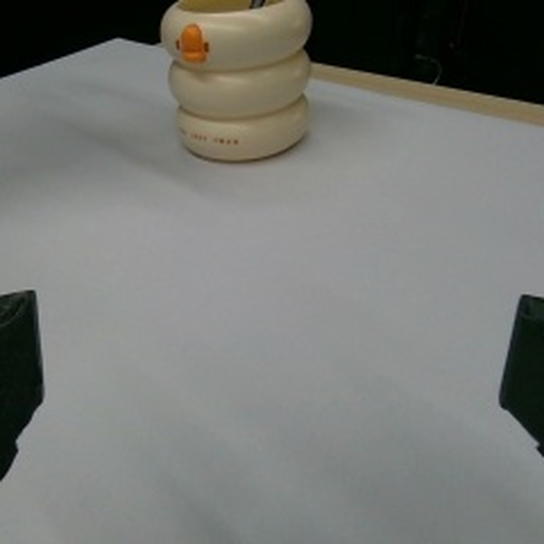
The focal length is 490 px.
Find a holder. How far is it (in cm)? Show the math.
Location: (241, 87)
Edge pixels: (168, 80), (307, 80)
Span in the image = 307 − 168 = 139 px
Physical span ≈ 9.6 cm
Distance = focal length × physical span ÷ span in the image = 490 × 9.6 ÷ 139 = 33.8 cm
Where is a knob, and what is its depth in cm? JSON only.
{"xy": [193, 41], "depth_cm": 30.6}
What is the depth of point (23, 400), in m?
0.08
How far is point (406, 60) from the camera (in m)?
1.65
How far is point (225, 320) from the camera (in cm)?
23.8
